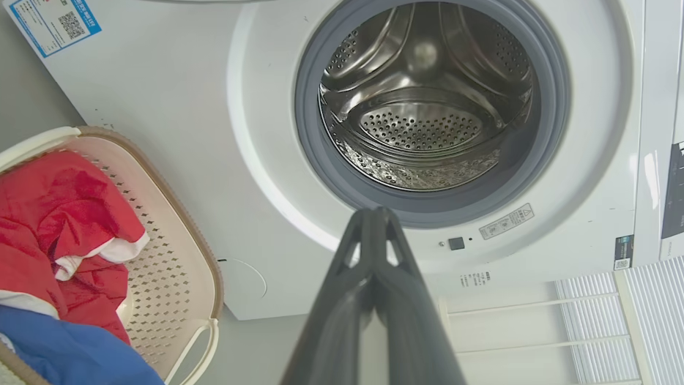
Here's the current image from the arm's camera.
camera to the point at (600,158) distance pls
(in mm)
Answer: About 419 mm.
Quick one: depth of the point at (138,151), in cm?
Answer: Looks like 46.6 cm.
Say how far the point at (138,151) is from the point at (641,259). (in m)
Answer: 0.711 m
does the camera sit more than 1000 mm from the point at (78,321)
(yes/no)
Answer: no
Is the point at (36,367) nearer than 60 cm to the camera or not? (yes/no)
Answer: yes
